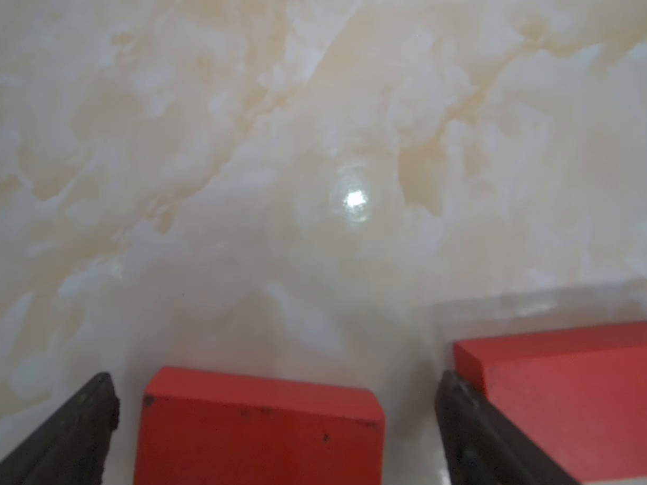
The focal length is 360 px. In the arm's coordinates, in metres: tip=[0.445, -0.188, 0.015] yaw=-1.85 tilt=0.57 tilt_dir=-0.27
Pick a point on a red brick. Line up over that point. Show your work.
Red brick: pixel (260, 449)
Going straight down, the gripper lands at: (278, 394)
Gap right in the image: about -0.005 m
Gap up in the image: about -0.009 m
Image right, in the arm's axes = (cos(yaw), sin(yaw)) = (cos(-1.85), sin(-1.85)) = (-0.276, -0.961)
Image up, in the arm's axes = (-sin(yaw), cos(yaw)) = (0.961, -0.276)
Move = gap right * image right + gap up * image up = -0.005 * (-0.276, -0.961) + (-0.009) * (0.961, -0.276) = (-0.007, 0.007) m
Goal = tip + move = (0.445, -0.188) + (-0.007, 0.007) = (0.438, -0.181) m
Distance to move = sqrt((-0.007)^2 + 0.007^2) = 0.010 m
Lined up before moving (within 0.02 m)? 0.010 < 0.02, so yes
